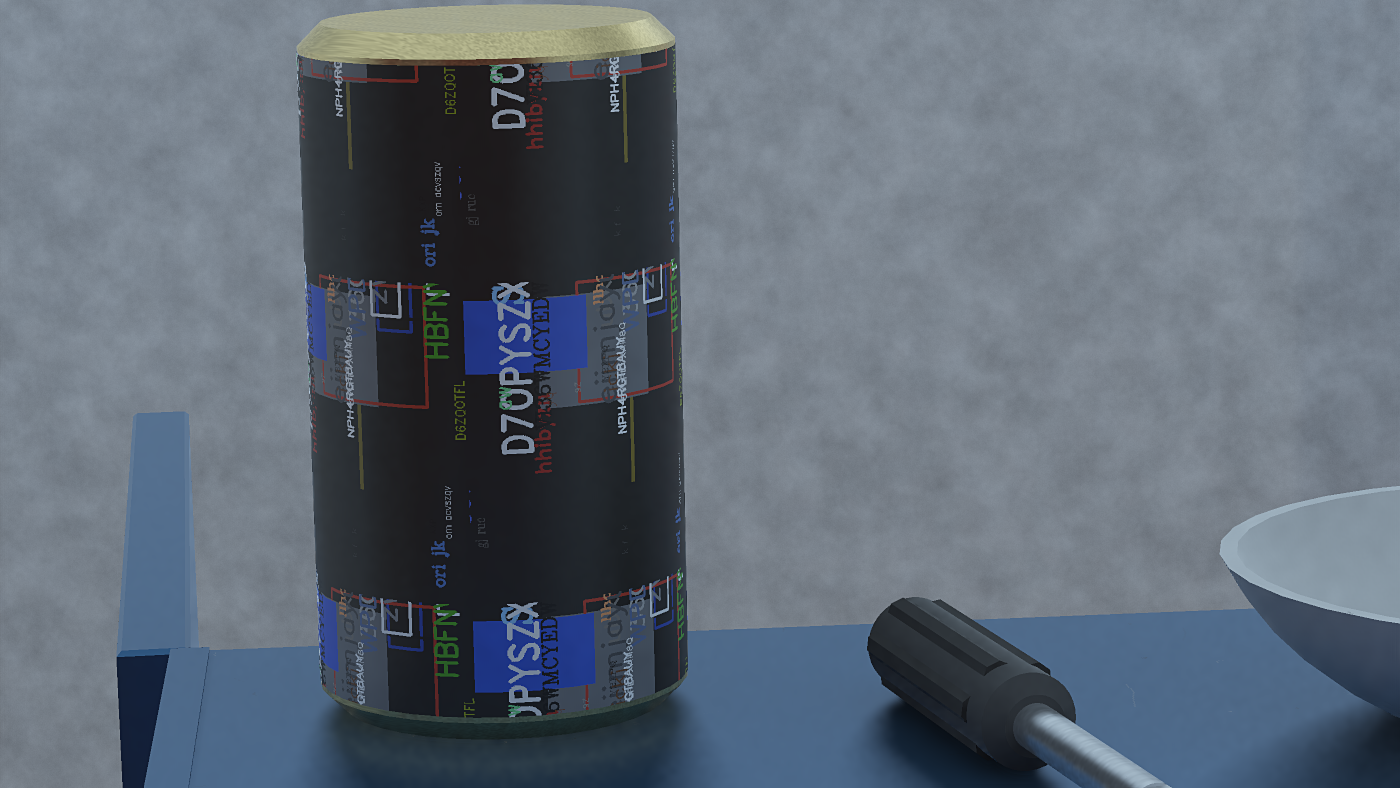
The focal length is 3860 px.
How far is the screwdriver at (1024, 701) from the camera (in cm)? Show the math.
Actual size ~ 1.8 cm
Opposite edges: (984, 758), (1048, 669)
Size in pixels = sqrt((1048 - 984)**2 + (758 - 669)**2) = 110 px
Distance from the camera = focal length * actual size / size in pixels = 3860 * 1.8 / 110 = 63.2 cm
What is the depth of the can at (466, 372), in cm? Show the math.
Actual size ~ 6.5 cm
Opposite edges: (309, 376), (681, 367)
Size in pixels = sqrt((681 - 309)**2 + (376 - 367)**2) = 372 px
Distance from the camera = focal length * actual size / size in pixels = 3860 * 6.5 / 372 = 67.4 cm
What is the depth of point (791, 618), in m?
4.33
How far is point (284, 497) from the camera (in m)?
4.42
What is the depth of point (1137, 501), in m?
4.23
